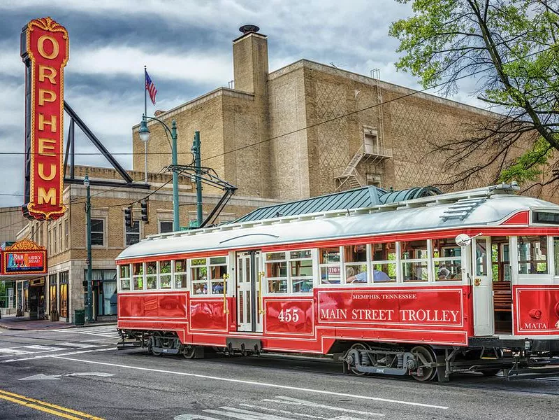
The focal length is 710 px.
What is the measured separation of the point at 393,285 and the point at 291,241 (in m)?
3.08

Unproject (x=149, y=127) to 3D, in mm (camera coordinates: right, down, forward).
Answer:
(-11092, -7026, 60469)

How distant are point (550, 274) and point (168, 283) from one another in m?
10.7

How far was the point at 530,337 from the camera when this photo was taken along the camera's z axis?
39.5 feet

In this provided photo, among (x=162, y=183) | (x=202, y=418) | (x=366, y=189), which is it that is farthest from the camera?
(x=162, y=183)

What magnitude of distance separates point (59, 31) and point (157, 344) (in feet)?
92.0

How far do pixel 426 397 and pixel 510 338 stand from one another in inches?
84.7

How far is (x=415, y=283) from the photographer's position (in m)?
13.2

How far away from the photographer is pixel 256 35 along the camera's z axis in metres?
54.1

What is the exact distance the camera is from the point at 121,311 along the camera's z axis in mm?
21781

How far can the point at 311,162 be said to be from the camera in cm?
5109

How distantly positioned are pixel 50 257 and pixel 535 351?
42.3m

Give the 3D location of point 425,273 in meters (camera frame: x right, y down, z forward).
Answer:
(2.71, 1.18, 13.16)

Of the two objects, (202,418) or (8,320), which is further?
(8,320)

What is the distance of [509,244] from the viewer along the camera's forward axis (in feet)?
41.4

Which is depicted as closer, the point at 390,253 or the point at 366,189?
the point at 390,253

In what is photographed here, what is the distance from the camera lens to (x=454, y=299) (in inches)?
492

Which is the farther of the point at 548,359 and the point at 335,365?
the point at 335,365

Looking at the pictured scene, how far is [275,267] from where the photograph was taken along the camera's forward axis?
16375 mm

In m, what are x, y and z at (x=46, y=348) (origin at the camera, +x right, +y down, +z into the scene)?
(-7.80, 4.64, 23.66)

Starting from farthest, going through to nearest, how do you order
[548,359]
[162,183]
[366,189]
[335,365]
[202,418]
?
1. [162,183]
2. [366,189]
3. [335,365]
4. [548,359]
5. [202,418]

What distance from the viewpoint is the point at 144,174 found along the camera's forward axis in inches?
2039

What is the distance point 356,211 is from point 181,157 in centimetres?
4405
